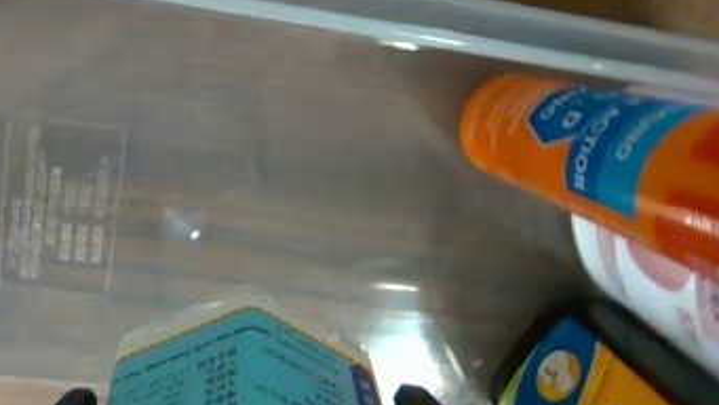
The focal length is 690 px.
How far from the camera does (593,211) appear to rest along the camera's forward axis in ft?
0.462

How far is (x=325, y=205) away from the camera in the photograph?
194 mm

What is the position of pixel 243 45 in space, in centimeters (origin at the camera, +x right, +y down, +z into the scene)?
(-3.0, -4.0, 17.3)

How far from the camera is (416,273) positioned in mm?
208

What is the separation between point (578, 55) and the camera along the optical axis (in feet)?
0.652

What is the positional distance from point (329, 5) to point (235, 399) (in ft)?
0.404

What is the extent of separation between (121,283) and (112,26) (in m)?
0.071

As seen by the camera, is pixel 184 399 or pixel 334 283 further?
pixel 334 283

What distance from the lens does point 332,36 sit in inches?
7.02

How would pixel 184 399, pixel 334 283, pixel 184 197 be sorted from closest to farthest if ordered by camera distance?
pixel 184 399 < pixel 184 197 < pixel 334 283

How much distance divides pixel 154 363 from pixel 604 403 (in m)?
0.133

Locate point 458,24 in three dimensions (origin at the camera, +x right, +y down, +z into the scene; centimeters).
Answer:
(2.6, -4.7, 18.7)

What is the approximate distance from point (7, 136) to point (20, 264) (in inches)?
1.43

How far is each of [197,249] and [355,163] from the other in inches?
1.97

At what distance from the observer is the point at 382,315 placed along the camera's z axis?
210mm

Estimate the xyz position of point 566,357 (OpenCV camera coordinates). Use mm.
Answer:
(55, 42, 199)

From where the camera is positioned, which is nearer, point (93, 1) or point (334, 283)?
point (93, 1)

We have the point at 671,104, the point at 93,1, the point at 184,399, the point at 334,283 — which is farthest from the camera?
the point at 334,283

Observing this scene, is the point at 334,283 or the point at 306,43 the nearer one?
the point at 306,43

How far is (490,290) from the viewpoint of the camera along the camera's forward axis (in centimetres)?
21.6

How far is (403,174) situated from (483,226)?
3.0cm

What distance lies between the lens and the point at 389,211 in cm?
19.9

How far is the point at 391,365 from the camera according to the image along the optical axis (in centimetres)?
21.6
